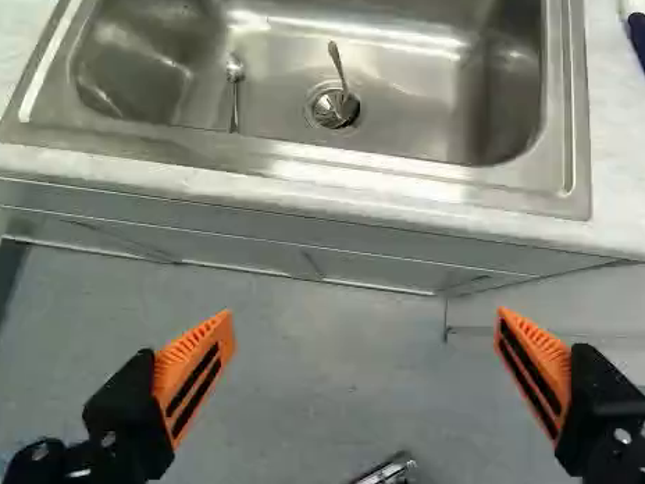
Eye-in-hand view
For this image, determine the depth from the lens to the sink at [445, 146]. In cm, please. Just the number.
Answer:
54.5
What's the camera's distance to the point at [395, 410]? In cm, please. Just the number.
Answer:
102.8
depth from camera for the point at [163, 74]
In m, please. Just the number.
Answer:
0.546
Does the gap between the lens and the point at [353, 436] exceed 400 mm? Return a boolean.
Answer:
True
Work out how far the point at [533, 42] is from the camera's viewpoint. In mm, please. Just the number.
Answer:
394
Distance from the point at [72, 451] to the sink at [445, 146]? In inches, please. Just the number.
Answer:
22.3
